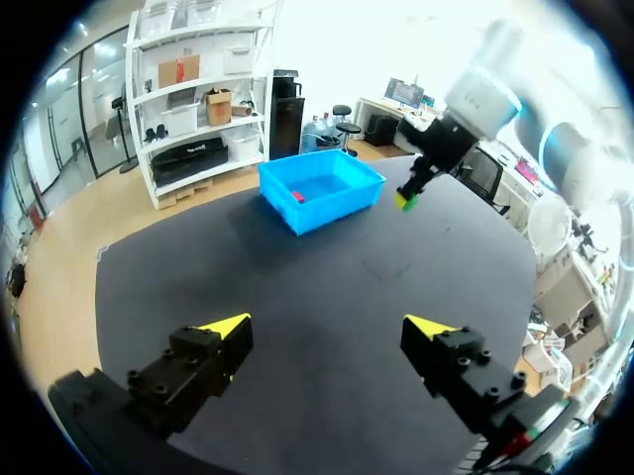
**Question:** How much larger is the depth of the point at (275, 169) than that of the box near (327, 203)? Answer in centimeters.
**Answer:** Approximately 6 centimetres.

**Question:** how far away is the point at (409, 327) from the camera in this shot
Answer in centimeters.
**Answer:** 10 centimetres or so.

**Question:** How far away from the viewer does the point at (360, 75) sit? Answer in centimeters.
**Answer:** 207 centimetres from the camera.

**Question:** Does the point at (430, 115) lie farther from the camera than the point at (268, 371)? True or false?
**Answer:** true

